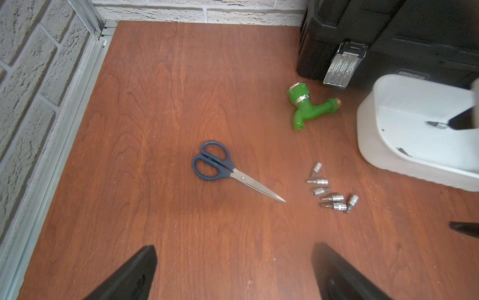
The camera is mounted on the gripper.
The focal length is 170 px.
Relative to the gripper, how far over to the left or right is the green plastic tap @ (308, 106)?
13.9 centimetres right
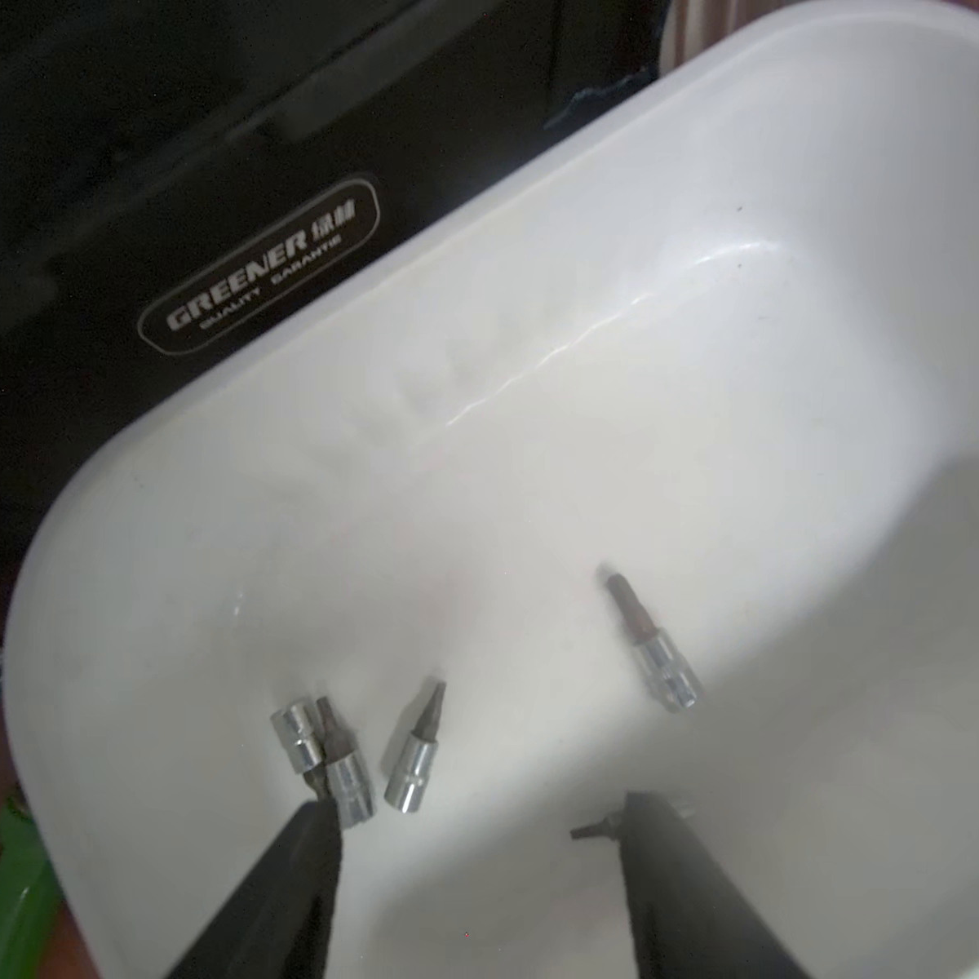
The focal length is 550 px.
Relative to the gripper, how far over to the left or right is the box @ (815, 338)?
10.1 centimetres right
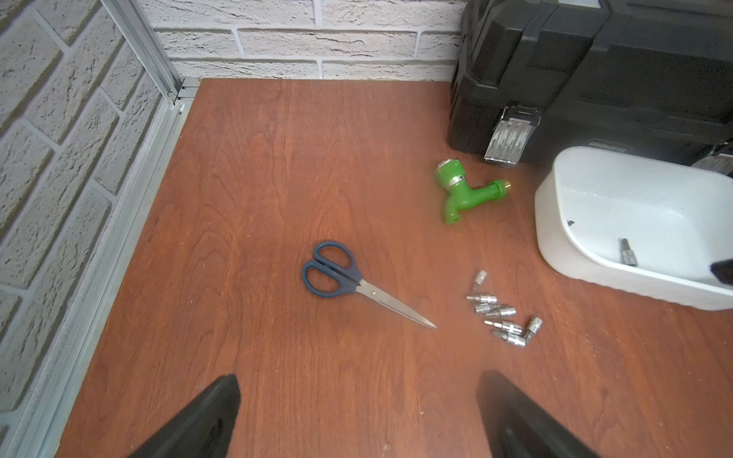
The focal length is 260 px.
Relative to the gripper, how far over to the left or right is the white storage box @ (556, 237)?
22.8 centimetres right
